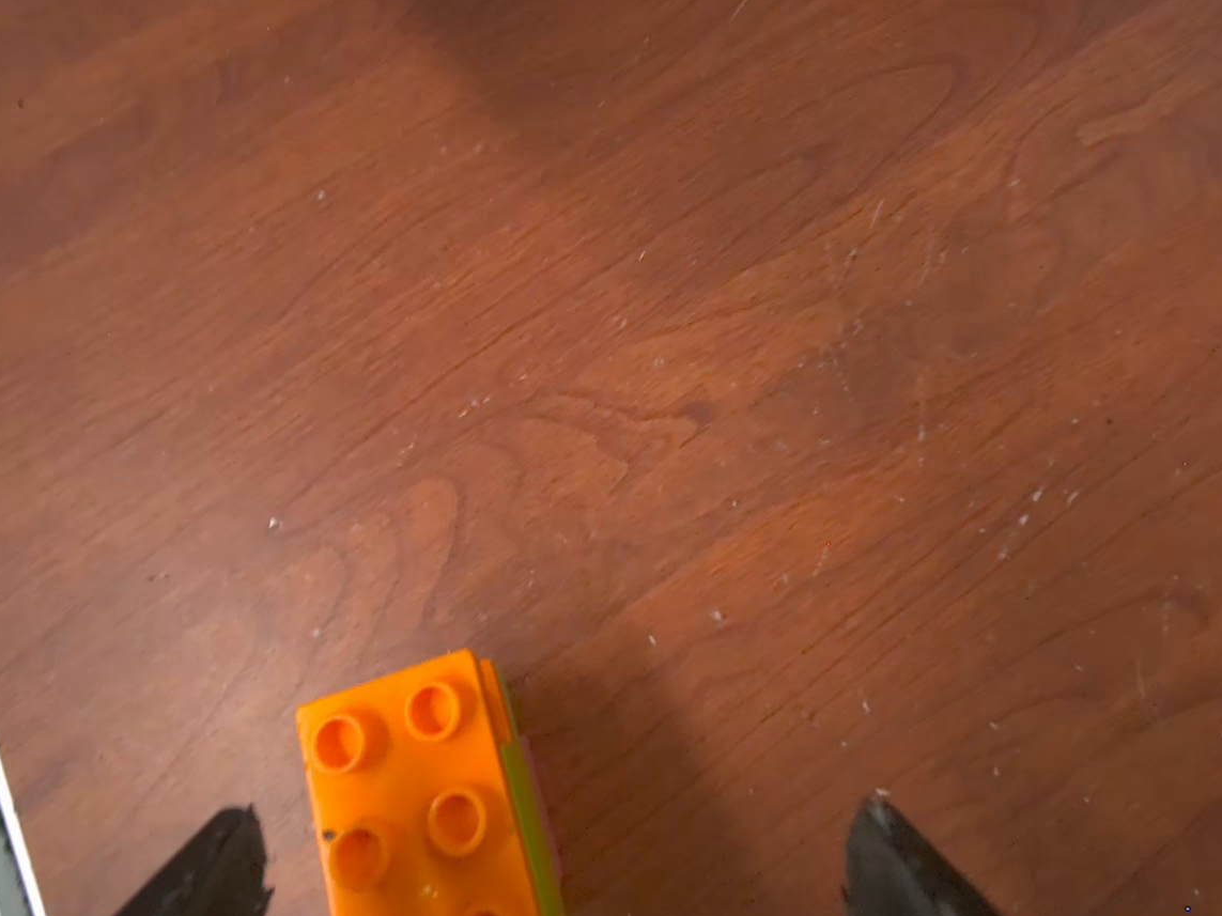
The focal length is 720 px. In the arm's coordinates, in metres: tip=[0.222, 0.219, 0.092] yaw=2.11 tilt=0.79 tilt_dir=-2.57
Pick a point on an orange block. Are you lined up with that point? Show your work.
Orange block: at (424, 854)
Where the gripper would land if it went straight down: (572, 782)
Offset right in the picture ≈ -0.022 m
Offset up in the picture ≈ -0.004 m
Picture right, in the arm's axes = (cos(yaw), sin(yaw)) = (cos(2.11), sin(2.11)) = (-0.513, 0.858)
Picture up, in the arm's axes = (-sin(yaw), cos(yaw)) = (-0.858, -0.513)
Move = offset right · picture right + offset up · picture up = -0.022 · (-0.513, 0.858) + (-0.004) · (-0.858, -0.513) = (0.015, -0.017) m
Target = tip + move = (0.222, 0.219) + (0.015, -0.017) = (0.237, 0.202) m
Length of the move = √(0.015² + (-0.017)²) = 0.023 m
Lined up (within 0.02 m)? 0.023 ≥ 0.02, so no
